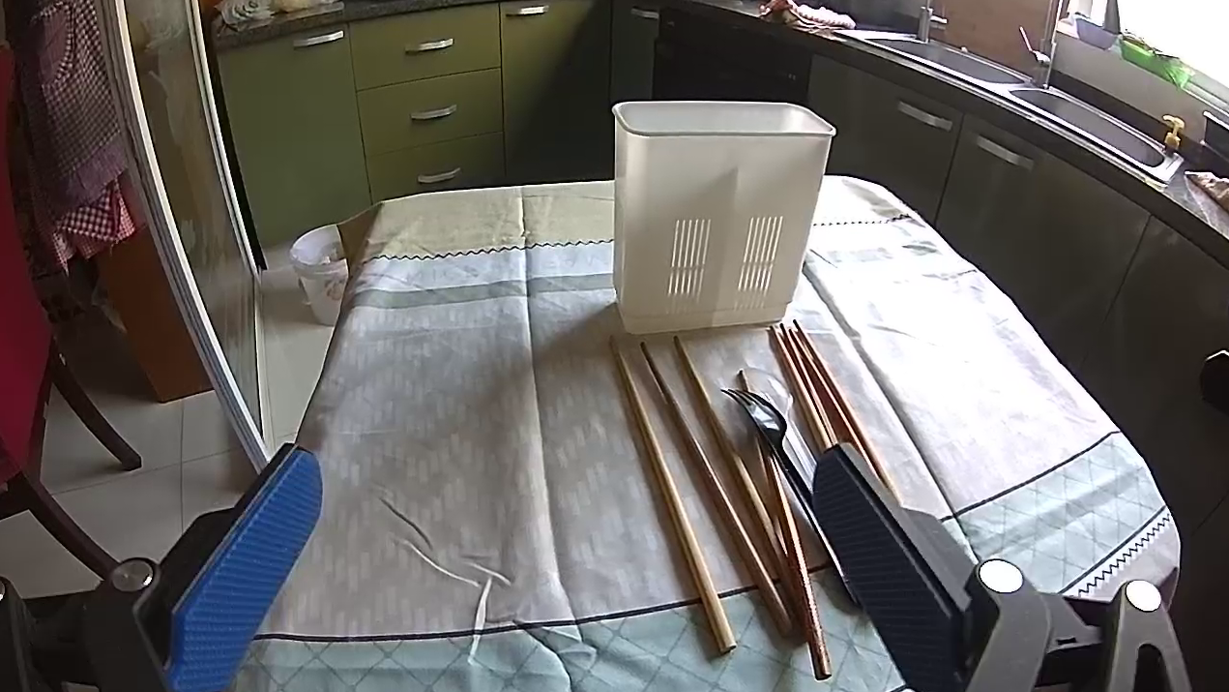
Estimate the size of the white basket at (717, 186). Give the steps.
Physical span ≈ 16.4 cm
Edge pixels: (723, 101), (724, 324)
Span in the image = √((724 - 723)² + (324 - 101)²) = 223 px
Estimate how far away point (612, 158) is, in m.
2.200
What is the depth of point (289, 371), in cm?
143.3
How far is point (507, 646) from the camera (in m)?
0.244
